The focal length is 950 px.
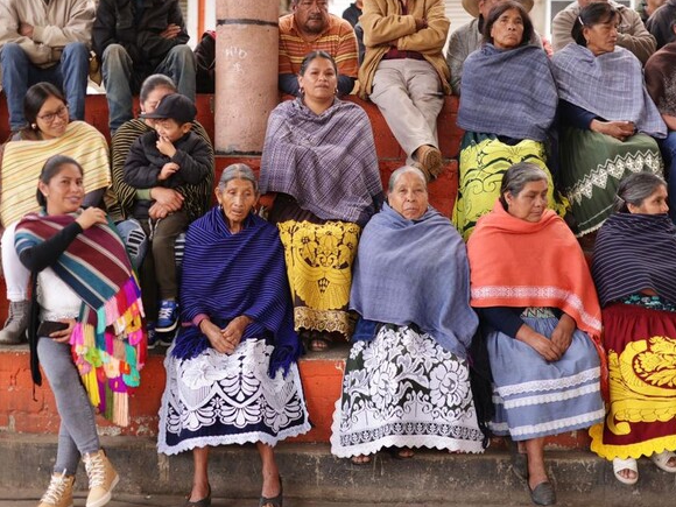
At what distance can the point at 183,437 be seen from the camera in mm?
4339

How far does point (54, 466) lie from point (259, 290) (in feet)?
4.22

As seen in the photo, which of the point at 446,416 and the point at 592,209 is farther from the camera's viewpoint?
the point at 592,209

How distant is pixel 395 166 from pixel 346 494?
2.29m

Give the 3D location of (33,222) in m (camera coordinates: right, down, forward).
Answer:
(-1.43, -0.15, 4.45)

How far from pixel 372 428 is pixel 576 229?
1937 mm

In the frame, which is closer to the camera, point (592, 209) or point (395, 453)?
point (395, 453)

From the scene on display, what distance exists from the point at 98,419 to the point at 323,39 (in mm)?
2946

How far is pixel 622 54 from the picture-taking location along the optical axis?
19.1 ft

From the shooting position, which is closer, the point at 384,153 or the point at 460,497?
the point at 460,497

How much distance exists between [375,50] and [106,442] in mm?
3027

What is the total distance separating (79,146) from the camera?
210 inches

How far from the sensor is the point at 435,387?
4.39 meters

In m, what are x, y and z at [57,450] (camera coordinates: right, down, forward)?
(-1.34, 0.94, 4.53)

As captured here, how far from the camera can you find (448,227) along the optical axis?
186 inches

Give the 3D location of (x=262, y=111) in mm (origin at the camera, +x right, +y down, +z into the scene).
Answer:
(-473, -895, 5975)

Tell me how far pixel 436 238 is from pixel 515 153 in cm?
98

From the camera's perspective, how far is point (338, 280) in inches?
188

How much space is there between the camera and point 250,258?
15.5ft

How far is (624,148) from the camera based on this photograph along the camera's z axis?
5.40m

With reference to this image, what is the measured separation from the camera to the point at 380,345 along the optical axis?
445 centimetres
